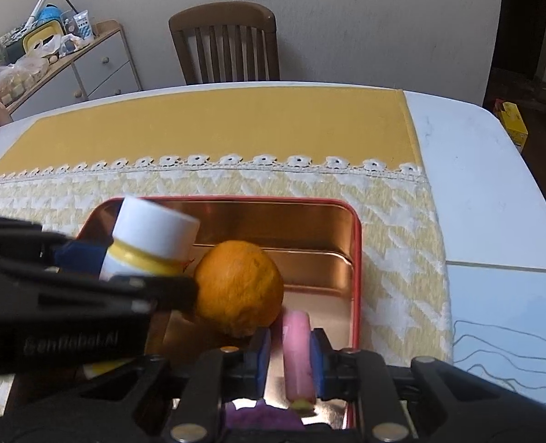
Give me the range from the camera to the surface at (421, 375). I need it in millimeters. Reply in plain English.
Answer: The range from the camera to the surface at (421, 375) is 75 millimeters.
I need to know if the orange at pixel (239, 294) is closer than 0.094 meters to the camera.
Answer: No
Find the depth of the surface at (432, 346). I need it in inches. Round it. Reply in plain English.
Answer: The depth of the surface at (432, 346) is 7 inches.
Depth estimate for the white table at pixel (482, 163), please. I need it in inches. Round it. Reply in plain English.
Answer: The white table at pixel (482, 163) sits 12 inches from the camera.
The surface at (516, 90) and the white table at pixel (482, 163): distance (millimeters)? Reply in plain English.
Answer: Measured point to point, the surface at (516, 90) and the white table at pixel (482, 163) are 2344 millimeters apart.
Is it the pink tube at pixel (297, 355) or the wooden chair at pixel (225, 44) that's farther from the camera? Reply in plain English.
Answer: Of the pink tube at pixel (297, 355) and the wooden chair at pixel (225, 44), the one sitting further away is the wooden chair.
